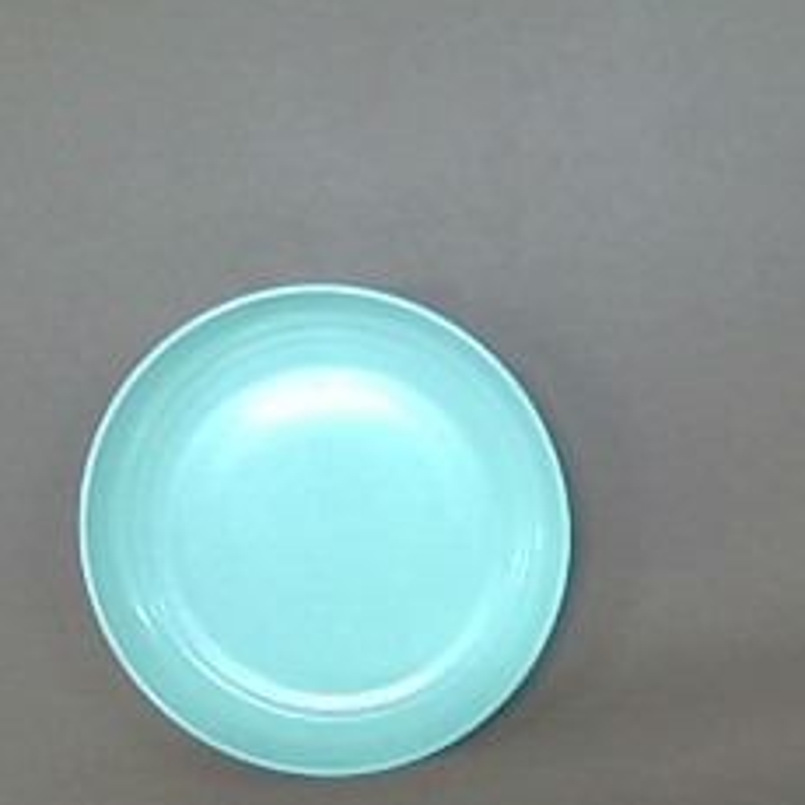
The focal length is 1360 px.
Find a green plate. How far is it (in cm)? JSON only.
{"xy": [323, 530], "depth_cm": 56.0}
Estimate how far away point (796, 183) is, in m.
0.538
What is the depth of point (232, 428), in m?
0.555
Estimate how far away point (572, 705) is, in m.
0.573
